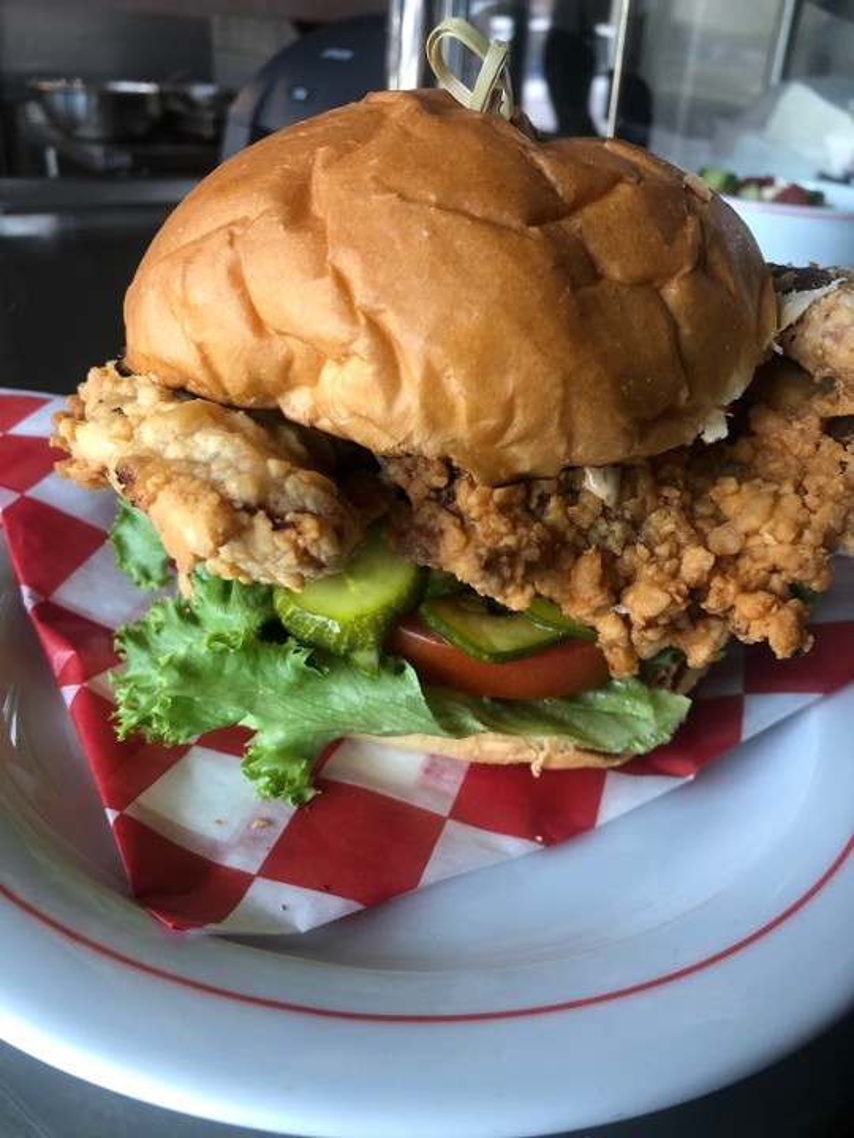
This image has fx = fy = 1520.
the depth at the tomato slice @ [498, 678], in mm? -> 294 millimetres
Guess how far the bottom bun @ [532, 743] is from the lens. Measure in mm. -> 303 millimetres
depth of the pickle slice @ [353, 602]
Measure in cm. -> 28.2 centimetres
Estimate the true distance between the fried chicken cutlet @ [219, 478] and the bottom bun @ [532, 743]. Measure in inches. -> 3.5 inches
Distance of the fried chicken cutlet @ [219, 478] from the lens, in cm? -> 25.3 centimetres
